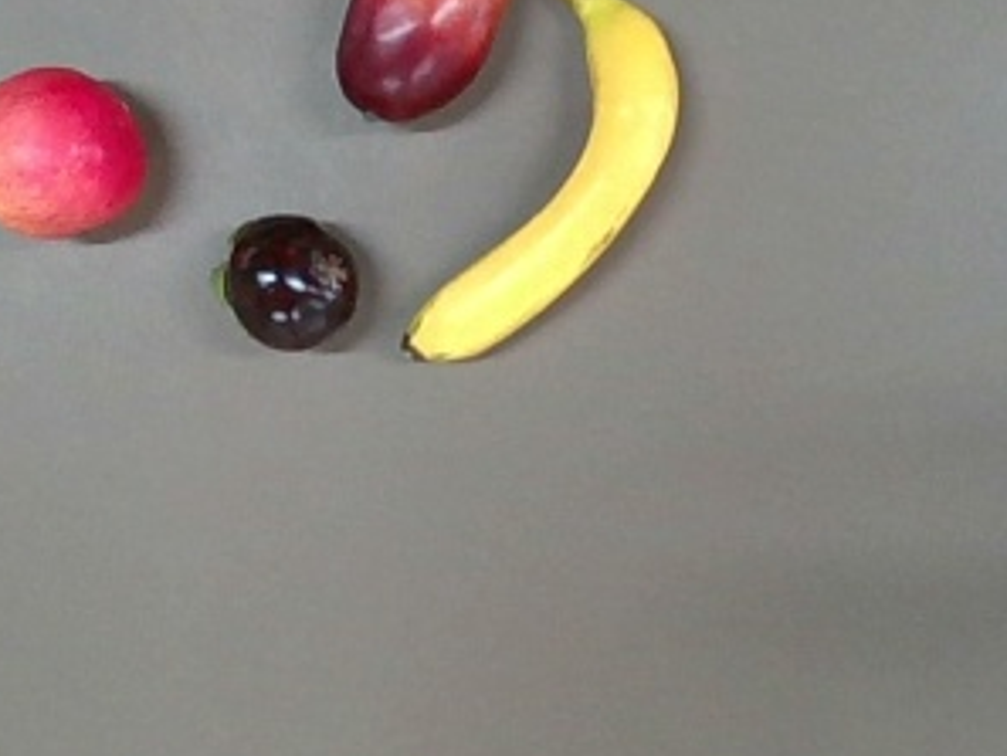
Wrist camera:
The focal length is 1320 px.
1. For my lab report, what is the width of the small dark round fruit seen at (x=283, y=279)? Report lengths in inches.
2.3 inches.
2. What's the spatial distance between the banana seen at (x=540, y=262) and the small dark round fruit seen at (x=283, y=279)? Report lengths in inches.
4.4 inches.
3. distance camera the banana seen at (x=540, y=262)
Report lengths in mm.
579 millimetres.
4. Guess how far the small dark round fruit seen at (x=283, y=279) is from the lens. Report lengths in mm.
575 millimetres.
